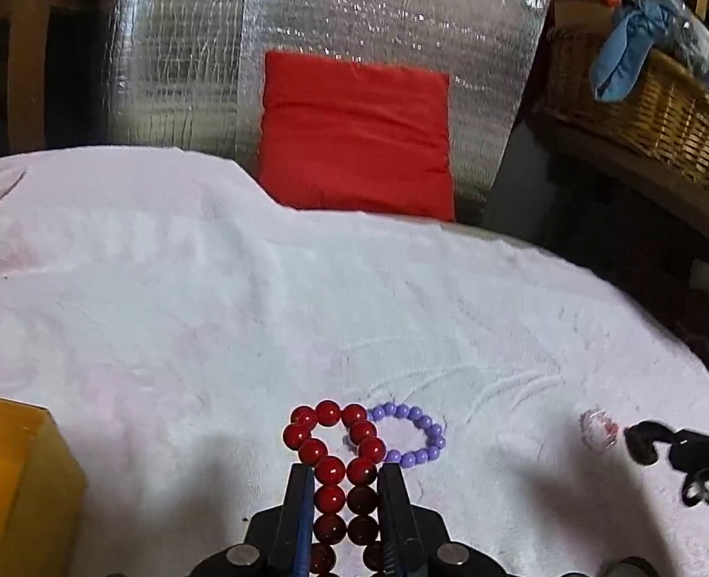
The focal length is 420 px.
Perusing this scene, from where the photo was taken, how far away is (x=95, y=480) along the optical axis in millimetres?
185

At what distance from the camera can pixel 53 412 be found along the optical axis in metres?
0.216

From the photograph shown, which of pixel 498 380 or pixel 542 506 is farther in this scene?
pixel 498 380

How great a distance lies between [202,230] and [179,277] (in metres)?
0.086

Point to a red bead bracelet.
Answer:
(333, 445)

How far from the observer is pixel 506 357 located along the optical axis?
0.367 metres

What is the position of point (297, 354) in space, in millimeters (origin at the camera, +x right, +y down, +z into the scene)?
(-44, 50, 315)

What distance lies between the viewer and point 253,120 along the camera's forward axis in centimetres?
88.8

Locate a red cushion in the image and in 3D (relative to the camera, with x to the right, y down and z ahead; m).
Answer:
[356, 134], at (0.006, -0.304, 0.777)

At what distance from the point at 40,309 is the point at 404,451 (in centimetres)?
34.4

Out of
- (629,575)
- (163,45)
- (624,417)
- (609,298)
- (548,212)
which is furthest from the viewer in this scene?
(548,212)

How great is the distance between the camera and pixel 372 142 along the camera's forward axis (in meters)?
0.782

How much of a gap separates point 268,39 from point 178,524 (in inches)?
36.30

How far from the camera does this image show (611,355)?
1.403 feet

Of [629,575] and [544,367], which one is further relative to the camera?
[544,367]

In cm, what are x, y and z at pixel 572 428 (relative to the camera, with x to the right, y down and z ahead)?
(18.2, 10.7, 29.5)

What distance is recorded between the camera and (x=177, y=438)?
0.226 m

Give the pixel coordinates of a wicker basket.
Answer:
[652,100]

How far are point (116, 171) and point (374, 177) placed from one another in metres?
0.453

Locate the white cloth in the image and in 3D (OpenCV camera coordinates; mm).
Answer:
(205, 311), at (-130, 17, 347)

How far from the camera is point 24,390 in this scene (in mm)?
224

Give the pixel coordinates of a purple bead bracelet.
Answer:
(411,440)
